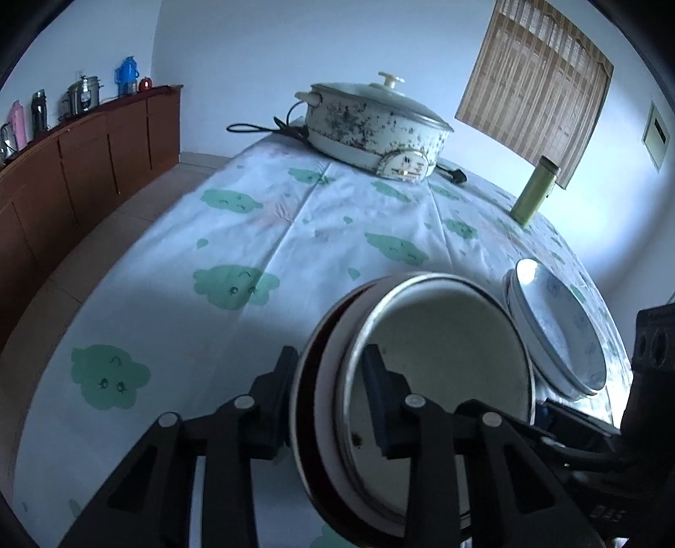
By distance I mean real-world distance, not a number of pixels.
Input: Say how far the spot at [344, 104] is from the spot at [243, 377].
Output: 0.385 metres.
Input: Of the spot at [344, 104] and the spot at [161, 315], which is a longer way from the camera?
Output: The spot at [344, 104].
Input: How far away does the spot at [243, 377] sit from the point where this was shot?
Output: 0.140 metres.
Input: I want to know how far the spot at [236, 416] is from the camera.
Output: 0.068 metres.
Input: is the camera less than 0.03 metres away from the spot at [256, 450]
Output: No.
